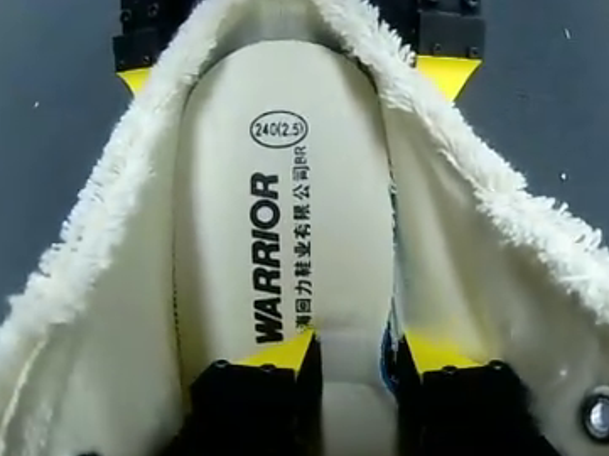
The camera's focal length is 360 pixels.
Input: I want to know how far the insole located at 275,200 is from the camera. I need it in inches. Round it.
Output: About 4 inches.
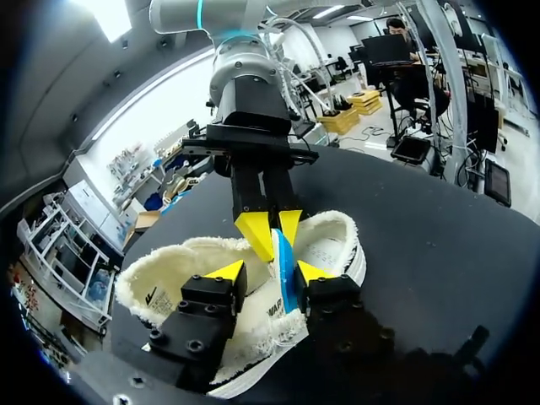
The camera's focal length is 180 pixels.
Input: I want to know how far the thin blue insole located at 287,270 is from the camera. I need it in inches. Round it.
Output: About 4 inches.
